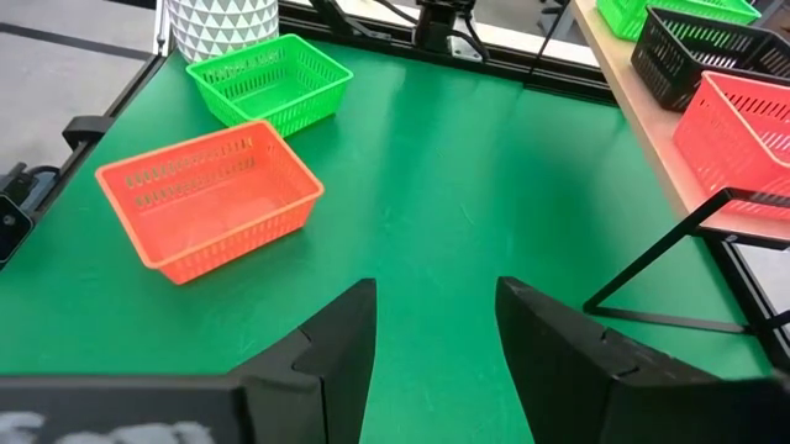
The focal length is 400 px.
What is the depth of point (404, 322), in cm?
34.9
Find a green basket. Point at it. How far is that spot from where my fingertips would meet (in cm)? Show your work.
Where the fingertips would meet: pixel (436, 294), depth ≈ 10.9 cm
Green basket: pixel (275, 80), depth ≈ 51.5 cm
Ahead = object depth - fingertip depth = 51.5 - 10.9 = 40.6 cm
Right of the fingertips ≈ -16.8 cm
Down from the fingertips ≈ -20.6 cm
Distance = √(ahead² + right² + down²) = √(40.6² + (-16.8)² + (-20.6)²) = 48.5 cm
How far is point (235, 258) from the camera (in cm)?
35.4
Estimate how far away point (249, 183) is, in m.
0.410
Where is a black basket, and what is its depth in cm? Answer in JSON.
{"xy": [753, 49], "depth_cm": 42.1}
